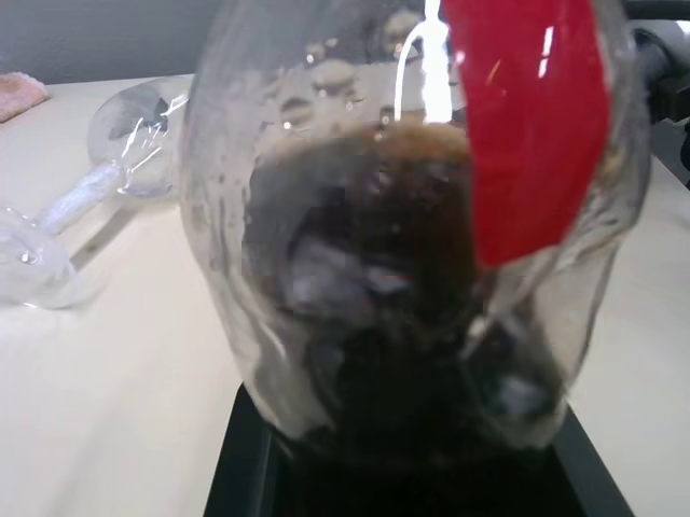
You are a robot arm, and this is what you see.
depth from camera for point (x=119, y=201)
Answer in a sentence. In camera coordinates, point (x=119, y=201) has a depth of 11.7 in.
For this image, determine the depth of point (x=374, y=390). Answer in a sentence. Relative to the camera, point (x=374, y=390) sits at a depth of 3.5 in.
What's the depth of point (x=101, y=487) in this frame? Answer in a sentence. The distance from the camera to point (x=101, y=487) comes out to 5.6 in.
Compute the depth of point (x=648, y=387) in camera coordinates. Answer in a sentence. The z-distance from the camera to point (x=648, y=387) is 6.1 in.
How distant is point (x=374, y=390) from point (x=276, y=196)? Answer in a sentence. A straight line from point (x=276, y=196) to point (x=374, y=390) would be 5.1 in long.
How much further from the camera does point (x=23, y=390) appear to be than point (x=607, y=442)? Answer in a sentence. How much farther point (x=23, y=390) is than point (x=607, y=442) from the camera: 1.4 in.
